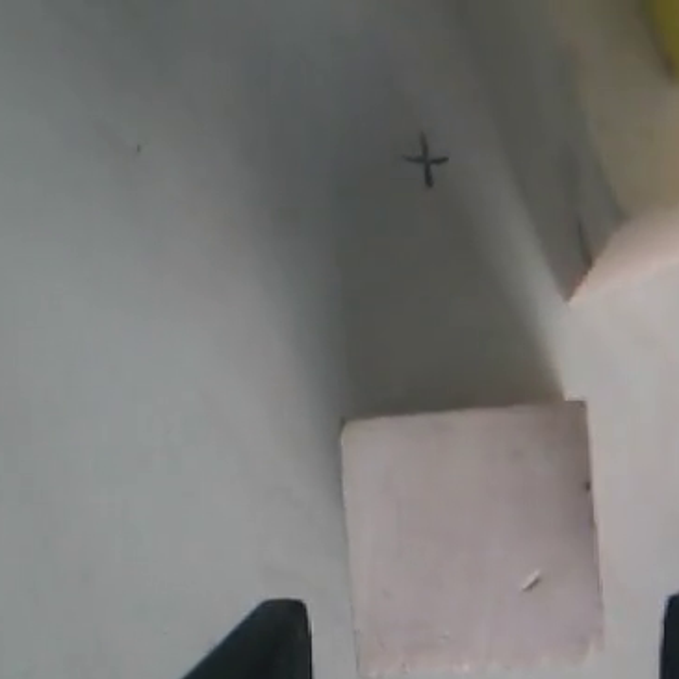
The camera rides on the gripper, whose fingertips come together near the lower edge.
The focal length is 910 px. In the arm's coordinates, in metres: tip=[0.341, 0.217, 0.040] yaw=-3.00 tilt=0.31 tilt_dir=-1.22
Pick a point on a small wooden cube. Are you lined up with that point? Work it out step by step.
Small wooden cube: pixel (474, 538)
Going straight down, the gripper lands at: (492, 620)
Error right in the image ≈ -0.003 m
Error up in the image ≈ 0.013 m
Image right, in the arm's axes = (cos(yaw), sin(yaw)) = (cos(-3.00), sin(-3.00)) = (-0.990, -0.141)
Image up, in the arm's axes = (-sin(yaw), cos(yaw)) = (0.141, -0.990)
Move = error right × image right + error up × image up = -0.003 × (-0.990, -0.141) + 0.013 × (0.141, -0.990) = (0.005, -0.012) m
New position = tip + move = (0.341, 0.217) + (0.005, -0.012) = (0.346, 0.205) m
Distance to move = √(0.005² + (-0.012)²) = 0.013 m
Lined up (within 0.02 m)? 0.013 < 0.02, so yes
